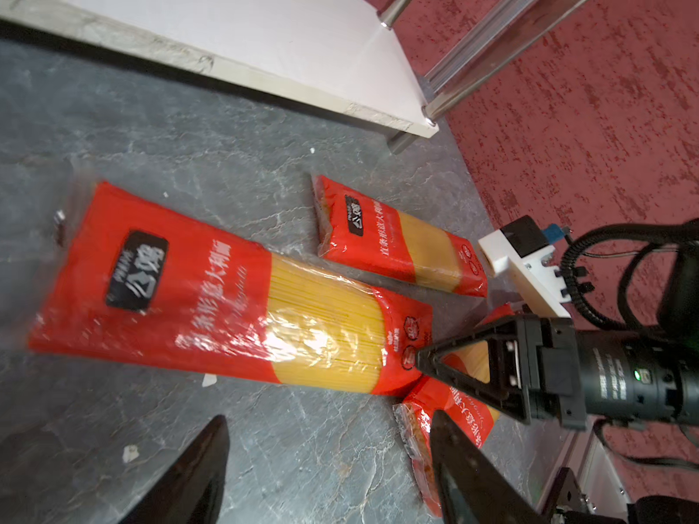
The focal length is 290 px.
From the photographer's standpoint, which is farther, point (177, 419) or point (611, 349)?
point (611, 349)

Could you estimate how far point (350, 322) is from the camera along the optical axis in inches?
8.97

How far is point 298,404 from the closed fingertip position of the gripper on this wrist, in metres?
0.128

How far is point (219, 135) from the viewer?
0.815 ft

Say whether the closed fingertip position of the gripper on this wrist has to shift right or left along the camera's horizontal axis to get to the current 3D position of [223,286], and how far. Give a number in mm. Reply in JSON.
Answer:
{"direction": "left", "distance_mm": 68}

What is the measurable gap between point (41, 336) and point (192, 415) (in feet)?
0.269

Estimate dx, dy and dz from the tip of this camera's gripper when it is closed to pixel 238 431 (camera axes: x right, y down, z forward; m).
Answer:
(-0.062, 0.048, 0.084)

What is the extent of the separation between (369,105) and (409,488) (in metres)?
0.335

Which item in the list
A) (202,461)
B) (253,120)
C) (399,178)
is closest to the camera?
(202,461)

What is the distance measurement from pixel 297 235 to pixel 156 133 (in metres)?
0.130

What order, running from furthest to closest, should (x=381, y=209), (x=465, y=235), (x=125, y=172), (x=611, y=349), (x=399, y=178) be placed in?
(x=465, y=235), (x=399, y=178), (x=381, y=209), (x=611, y=349), (x=125, y=172)

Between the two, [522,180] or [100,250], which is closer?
[100,250]

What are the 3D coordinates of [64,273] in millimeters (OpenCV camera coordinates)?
(-137, 5, 132)

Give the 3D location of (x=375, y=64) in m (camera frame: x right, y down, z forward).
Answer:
(0.031, -0.224, 0.359)

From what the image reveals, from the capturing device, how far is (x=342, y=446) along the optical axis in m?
0.222

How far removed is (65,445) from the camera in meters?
0.127

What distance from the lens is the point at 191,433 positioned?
161 millimetres

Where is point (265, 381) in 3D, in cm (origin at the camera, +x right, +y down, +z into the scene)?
(-5.6, 7.4, 19.2)

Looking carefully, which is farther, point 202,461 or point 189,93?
point 189,93

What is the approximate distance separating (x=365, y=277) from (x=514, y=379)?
0.152 m

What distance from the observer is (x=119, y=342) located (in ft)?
0.454

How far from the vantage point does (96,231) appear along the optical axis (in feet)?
0.462

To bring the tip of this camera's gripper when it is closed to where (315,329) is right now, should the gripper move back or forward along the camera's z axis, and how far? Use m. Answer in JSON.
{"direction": "forward", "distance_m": 0.110}

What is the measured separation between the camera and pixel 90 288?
0.437ft

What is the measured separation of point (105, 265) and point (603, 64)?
77.5 cm

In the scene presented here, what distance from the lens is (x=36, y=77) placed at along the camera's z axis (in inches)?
6.66

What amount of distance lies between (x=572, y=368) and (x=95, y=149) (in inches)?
13.02
